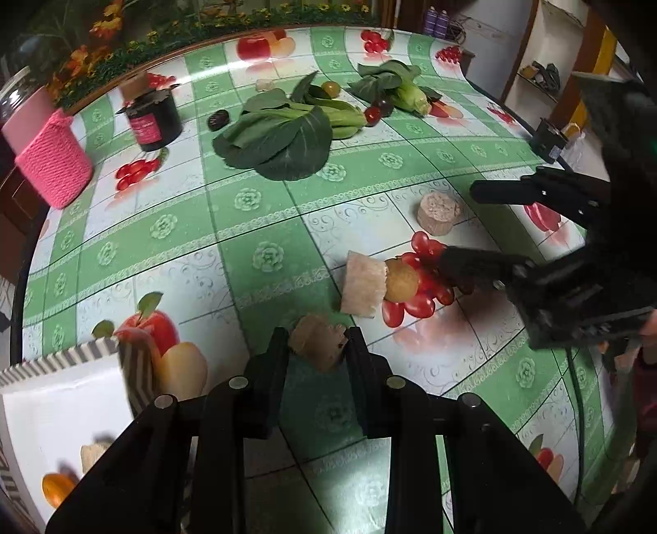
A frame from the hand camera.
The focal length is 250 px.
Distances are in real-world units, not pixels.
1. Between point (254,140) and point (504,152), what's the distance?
30.9 cm
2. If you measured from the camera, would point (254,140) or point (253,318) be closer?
point (253,318)
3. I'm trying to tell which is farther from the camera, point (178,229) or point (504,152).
point (504,152)
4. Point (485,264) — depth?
10.3 cm
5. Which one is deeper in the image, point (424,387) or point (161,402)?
point (424,387)
